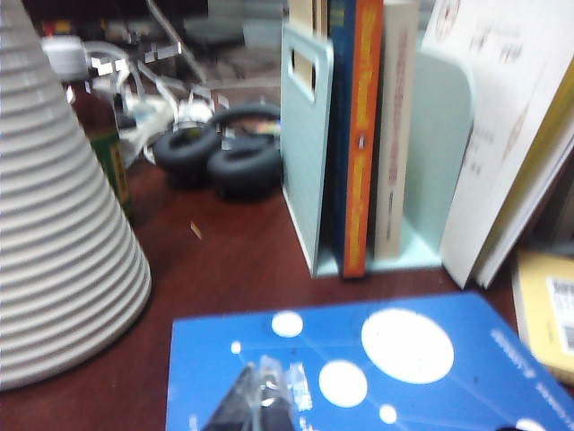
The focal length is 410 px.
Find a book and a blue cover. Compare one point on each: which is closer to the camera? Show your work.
Book: pixel (397, 66), depth ≈ 27.9 cm
Blue cover: pixel (445, 365), depth ≈ 24.7 cm
Compare the depths: 24.7 < 27.9
Closer: blue cover
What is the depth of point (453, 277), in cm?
35.1
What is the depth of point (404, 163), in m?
0.319
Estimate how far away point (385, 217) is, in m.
0.344
